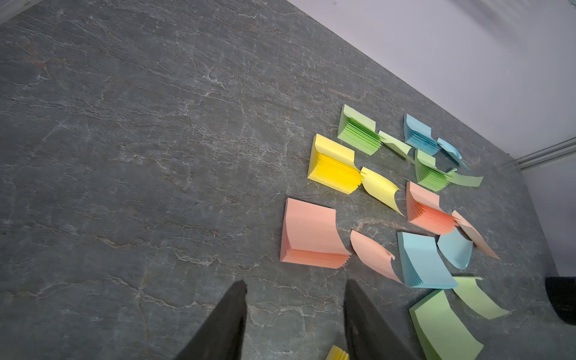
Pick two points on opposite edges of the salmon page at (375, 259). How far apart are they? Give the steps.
Physical size ≈ 3.6 cm
Endpoints: (370, 267), (383, 247)
Size in the image = √((383 − 370)² + (267 − 247)²) = 24 px
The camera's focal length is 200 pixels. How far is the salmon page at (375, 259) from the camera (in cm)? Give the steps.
Distance = focal length × physical size ÷ size in the image = 200 × 3.6 ÷ 24 = 30.0 cm
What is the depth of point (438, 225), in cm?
34.4
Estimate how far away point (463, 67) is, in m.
0.52
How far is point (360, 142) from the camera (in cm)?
36.7
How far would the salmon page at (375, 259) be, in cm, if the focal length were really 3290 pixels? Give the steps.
Distance = focal length × physical size ÷ size in the image = 3290 × 3.6 ÷ 24 = 493.5 cm
